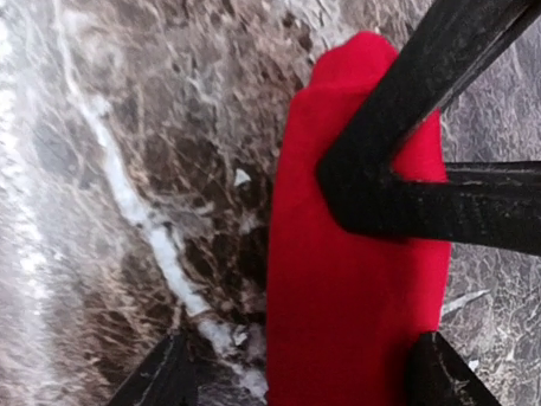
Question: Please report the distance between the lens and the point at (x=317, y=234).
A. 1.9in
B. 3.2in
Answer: B

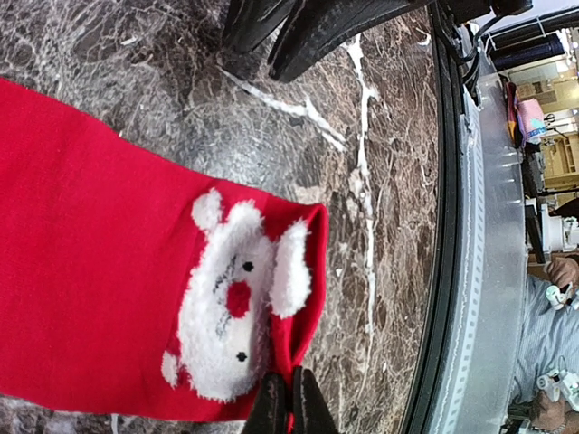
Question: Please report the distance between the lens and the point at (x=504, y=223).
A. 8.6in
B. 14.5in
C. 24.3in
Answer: B

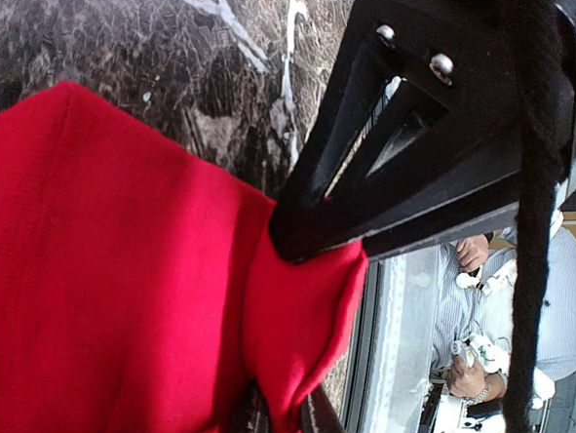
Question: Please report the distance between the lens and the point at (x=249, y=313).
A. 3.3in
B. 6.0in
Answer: A

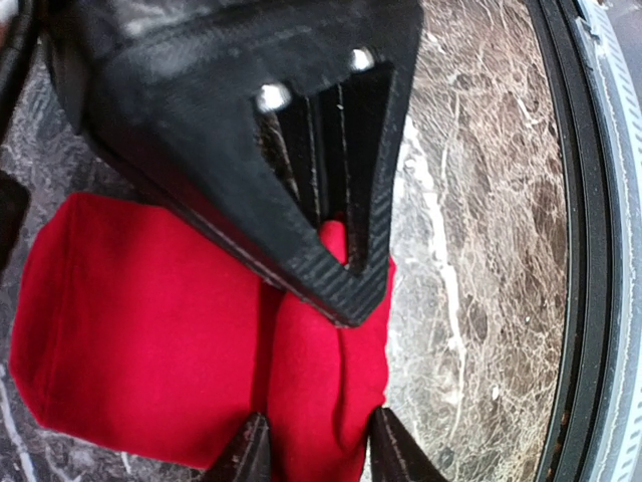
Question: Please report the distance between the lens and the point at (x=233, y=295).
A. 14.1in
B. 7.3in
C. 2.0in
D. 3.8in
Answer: D

